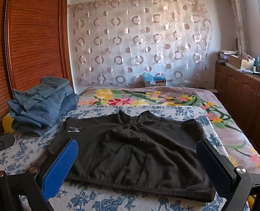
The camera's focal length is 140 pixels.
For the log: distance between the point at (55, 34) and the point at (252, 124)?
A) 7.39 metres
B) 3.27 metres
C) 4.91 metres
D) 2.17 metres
D)
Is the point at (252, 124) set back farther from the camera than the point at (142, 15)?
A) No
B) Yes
A)
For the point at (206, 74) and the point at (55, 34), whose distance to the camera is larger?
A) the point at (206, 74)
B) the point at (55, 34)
A)
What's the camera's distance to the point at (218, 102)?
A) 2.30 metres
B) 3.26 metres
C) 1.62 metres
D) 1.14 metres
D)
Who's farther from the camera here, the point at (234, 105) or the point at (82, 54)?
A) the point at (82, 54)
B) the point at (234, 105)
A)
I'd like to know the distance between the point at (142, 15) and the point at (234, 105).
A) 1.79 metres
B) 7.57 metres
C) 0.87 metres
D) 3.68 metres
A)
